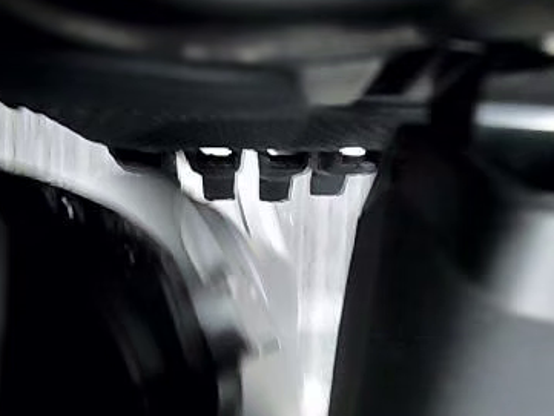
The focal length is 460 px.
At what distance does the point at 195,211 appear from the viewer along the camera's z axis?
113 millimetres

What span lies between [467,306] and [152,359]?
59mm

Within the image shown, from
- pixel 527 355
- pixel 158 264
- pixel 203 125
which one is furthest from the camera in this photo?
pixel 158 264

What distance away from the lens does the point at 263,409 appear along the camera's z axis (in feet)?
0.24

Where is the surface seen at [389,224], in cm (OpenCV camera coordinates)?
(1.3, 0.2, 5.6)

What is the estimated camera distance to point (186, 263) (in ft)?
0.32

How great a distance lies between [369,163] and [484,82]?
0.06 meters

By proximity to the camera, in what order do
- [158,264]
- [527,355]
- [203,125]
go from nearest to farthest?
[527,355] < [203,125] < [158,264]

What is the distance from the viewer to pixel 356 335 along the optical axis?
0.06 metres

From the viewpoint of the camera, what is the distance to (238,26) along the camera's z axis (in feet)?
0.15

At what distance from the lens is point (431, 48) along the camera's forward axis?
0.05 m

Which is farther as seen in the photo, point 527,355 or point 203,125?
point 203,125

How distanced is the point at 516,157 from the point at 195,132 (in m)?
0.04

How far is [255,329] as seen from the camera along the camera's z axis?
0.09 m

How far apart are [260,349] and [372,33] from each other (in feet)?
0.20

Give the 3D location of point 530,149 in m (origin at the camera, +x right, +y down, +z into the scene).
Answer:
(0.025, -0.006, 0.049)

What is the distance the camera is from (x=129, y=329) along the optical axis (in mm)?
87

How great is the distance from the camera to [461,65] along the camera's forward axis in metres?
0.05

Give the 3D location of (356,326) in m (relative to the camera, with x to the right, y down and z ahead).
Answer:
(0.011, 0.016, 0.062)

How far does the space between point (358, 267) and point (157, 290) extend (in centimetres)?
4.5

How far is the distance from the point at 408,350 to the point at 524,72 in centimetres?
3.2

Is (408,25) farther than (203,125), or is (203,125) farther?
(203,125)
